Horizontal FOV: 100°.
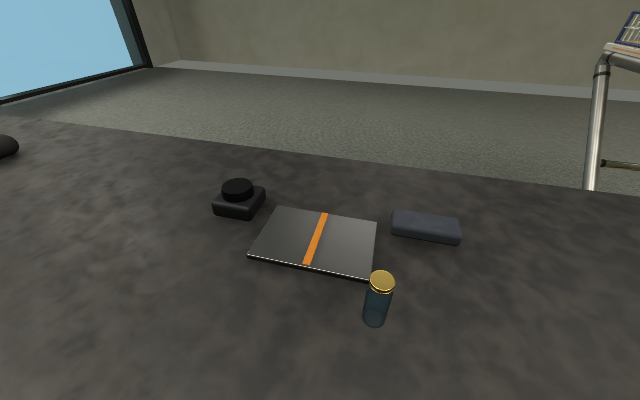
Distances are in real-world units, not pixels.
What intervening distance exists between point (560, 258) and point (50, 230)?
975 mm

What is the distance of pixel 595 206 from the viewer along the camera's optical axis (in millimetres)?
620

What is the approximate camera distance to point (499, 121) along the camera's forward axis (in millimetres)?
3126

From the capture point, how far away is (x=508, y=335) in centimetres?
37.7

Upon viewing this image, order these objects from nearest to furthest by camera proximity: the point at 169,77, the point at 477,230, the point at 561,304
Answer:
the point at 561,304
the point at 477,230
the point at 169,77

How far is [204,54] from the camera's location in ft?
18.763

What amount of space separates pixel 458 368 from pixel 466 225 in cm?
30.1

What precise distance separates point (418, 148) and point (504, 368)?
239.2cm

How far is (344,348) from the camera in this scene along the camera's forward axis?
0.360 metres

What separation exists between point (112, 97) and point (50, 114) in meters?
0.746

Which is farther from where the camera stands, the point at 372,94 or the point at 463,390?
the point at 372,94

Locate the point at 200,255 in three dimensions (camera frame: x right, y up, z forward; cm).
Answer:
(-21.6, -10.0, 48.7)

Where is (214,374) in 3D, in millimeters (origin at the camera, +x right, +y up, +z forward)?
(-131, -216, 334)

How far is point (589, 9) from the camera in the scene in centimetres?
393.8

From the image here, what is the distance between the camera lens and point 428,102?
3.676m

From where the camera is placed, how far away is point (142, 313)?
0.397 m

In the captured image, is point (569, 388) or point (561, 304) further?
point (561, 304)

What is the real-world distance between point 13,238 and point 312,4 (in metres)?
5.505

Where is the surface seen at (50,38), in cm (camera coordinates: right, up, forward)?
(-324.4, 194.4, 324.5)

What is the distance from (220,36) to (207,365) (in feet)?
21.155

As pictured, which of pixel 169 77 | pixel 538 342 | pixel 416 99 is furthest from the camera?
pixel 169 77

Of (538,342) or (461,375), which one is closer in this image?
(461,375)

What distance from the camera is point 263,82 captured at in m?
4.434
